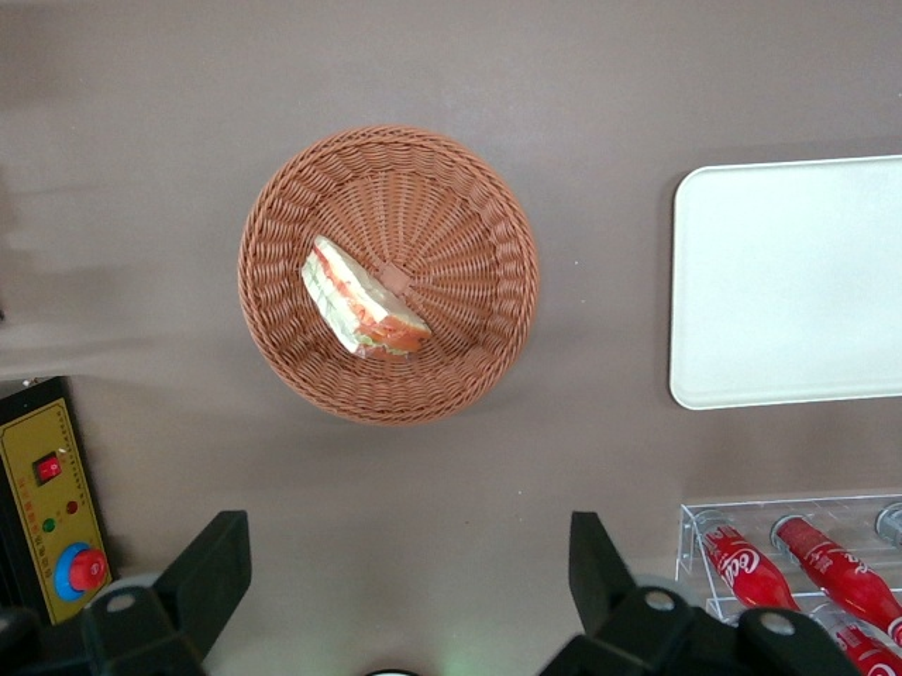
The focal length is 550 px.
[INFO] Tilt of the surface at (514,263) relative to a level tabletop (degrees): 60°
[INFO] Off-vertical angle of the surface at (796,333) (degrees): 90°
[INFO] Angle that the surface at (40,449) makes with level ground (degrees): 89°
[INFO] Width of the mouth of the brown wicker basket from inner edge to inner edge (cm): 27.4 cm
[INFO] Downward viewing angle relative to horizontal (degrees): 78°
